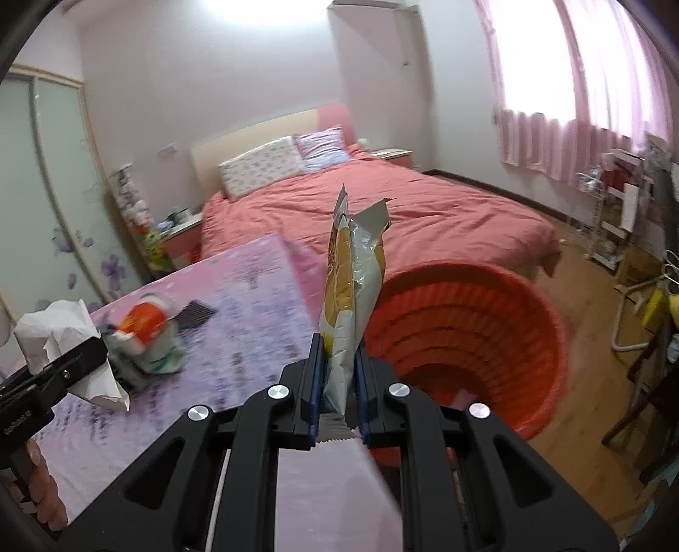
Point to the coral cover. (439, 216)
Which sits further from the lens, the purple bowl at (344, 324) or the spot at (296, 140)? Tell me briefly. I don't see the purple bowl anywhere in the frame.
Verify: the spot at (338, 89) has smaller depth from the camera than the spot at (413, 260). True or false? False.
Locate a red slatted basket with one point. (467, 327)
